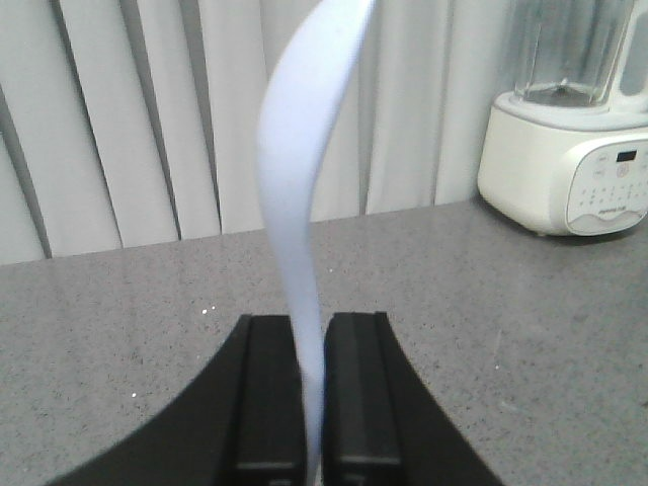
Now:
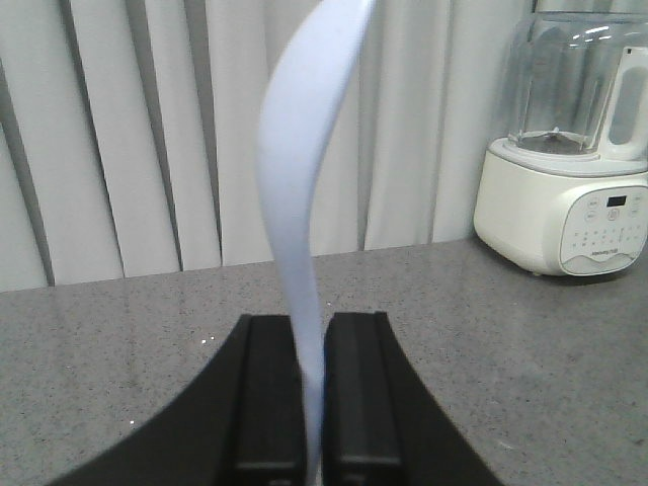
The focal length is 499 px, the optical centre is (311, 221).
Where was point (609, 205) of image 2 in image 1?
[618, 160]
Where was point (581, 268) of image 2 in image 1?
[588, 227]
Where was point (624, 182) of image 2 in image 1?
[634, 136]
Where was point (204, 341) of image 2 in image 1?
[204, 311]
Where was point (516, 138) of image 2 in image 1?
[523, 91]
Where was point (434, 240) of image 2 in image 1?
[437, 201]
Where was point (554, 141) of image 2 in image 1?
[562, 94]
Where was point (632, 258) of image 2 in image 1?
[640, 216]
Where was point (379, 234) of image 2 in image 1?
[380, 197]
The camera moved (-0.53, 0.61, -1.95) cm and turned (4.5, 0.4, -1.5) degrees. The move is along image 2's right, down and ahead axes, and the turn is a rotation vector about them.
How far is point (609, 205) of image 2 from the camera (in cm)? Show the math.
Same point in image 1: (618, 160)
Lens distortion: small
With the camera's turn undone = (618, 160) rotated by (-4.5, -0.4, 1.5) degrees = (612, 208)
Disparity in x = 612 − 609 = 3 px, too small to triangulate
Depth ≈ 68.1 cm
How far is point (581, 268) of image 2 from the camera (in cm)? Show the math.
Same point in image 1: (588, 227)
Lens distortion: small
With the camera's turn undone = (588, 227) rotated by (-4.5, -0.4, 1.5) degrees = (584, 273)
Disparity in y = 273 − 268 = 5 px, too small to triangulate
Depth ≈ 71.2 cm
